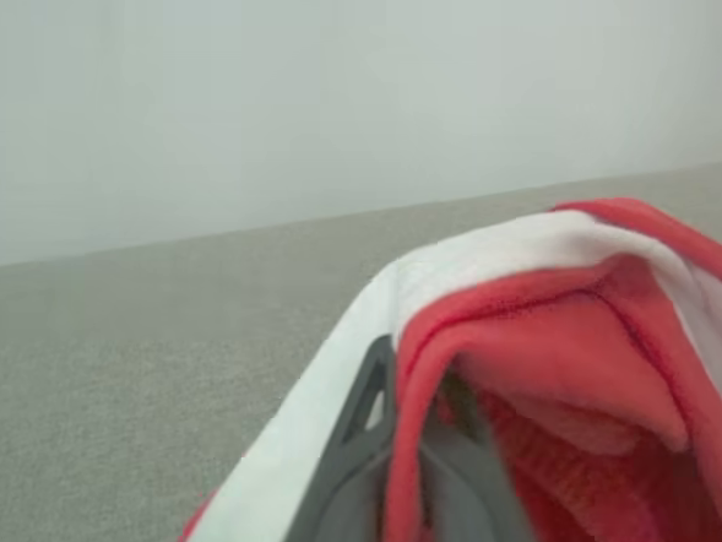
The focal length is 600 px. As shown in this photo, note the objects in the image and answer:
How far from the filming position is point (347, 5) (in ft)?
1.821

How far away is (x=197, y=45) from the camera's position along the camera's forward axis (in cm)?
53.8

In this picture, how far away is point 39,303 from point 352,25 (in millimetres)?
365

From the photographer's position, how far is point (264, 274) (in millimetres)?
362

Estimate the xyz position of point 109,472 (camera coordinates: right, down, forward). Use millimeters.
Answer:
(-95, 77, 224)

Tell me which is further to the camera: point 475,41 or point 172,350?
point 475,41

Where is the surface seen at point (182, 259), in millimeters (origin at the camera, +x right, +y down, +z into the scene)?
(-113, -6, 392)

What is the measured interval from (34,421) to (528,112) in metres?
0.548

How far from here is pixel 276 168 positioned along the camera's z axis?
0.595 m

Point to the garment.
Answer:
(656, 444)

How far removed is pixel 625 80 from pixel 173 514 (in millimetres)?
639

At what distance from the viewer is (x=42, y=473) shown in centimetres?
22.6

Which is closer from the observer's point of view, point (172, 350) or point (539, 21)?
point (172, 350)

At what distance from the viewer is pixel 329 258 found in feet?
1.237

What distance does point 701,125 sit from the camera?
70.0cm

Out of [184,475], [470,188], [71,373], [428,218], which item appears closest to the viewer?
[184,475]

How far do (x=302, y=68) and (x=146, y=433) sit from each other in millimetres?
409

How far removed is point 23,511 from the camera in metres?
0.211
